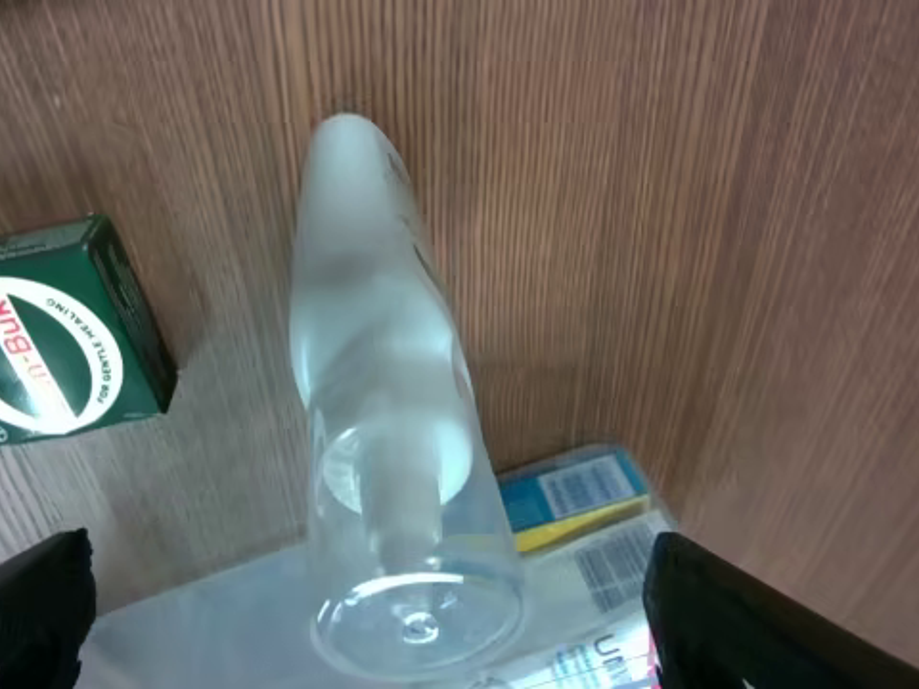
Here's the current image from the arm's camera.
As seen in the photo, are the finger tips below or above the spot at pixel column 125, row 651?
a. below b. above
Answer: b
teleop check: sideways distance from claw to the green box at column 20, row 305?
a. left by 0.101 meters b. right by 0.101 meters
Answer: a
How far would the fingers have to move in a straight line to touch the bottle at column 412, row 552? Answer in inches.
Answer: 0.6 inches
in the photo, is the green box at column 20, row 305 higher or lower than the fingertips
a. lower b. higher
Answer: b
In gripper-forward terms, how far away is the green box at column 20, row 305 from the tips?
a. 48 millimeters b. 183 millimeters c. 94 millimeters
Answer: c
